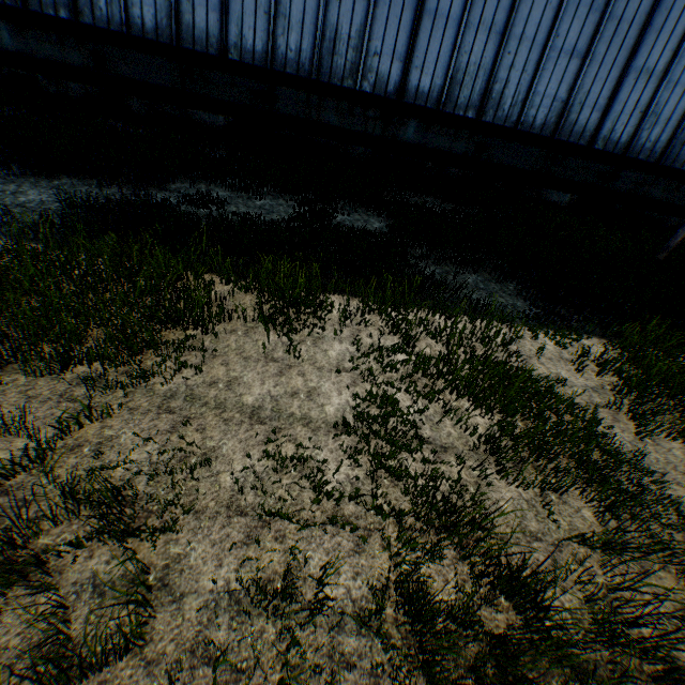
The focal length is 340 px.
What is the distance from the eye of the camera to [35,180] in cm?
713

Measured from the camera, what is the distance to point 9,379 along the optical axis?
12.2 feet

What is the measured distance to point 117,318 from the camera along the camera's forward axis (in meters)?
4.57

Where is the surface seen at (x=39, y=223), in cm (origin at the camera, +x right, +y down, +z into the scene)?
(-494, -194, 557)

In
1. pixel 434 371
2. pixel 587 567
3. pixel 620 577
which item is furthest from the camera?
pixel 434 371

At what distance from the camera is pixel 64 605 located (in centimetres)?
242

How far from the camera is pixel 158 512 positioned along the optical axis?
2.93 m

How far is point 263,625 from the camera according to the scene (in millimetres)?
2623

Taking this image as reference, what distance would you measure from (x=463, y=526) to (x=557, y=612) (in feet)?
2.81

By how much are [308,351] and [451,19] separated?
12261 millimetres

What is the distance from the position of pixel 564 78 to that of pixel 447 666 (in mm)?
15813

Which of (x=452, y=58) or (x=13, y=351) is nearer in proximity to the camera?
(x=13, y=351)

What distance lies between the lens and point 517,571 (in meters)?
2.89

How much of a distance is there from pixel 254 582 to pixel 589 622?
2.96 meters

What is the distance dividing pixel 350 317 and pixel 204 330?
218cm

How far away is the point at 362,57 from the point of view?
35.8ft

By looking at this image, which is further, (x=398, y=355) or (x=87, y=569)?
(x=398, y=355)

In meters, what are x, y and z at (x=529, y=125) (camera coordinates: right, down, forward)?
(6.59, -7.64, 12.08)

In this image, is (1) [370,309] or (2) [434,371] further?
(1) [370,309]

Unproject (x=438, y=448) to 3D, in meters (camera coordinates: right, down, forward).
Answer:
(1.15, 1.28, 4.13)

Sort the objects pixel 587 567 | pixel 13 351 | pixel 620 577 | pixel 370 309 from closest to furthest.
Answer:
pixel 587 567, pixel 620 577, pixel 13 351, pixel 370 309

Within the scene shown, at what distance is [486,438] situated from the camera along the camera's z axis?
13.8 ft

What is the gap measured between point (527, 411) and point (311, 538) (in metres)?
3.40
